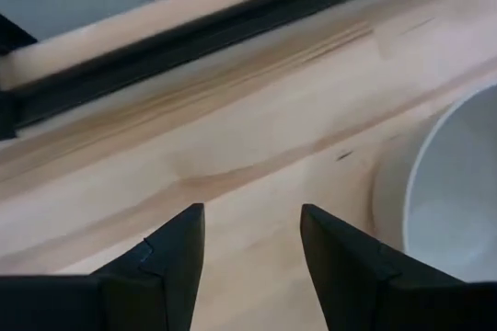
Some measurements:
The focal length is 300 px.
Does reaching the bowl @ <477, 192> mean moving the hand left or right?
right
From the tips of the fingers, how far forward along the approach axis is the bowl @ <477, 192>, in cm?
13.4
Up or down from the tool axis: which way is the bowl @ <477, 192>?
down
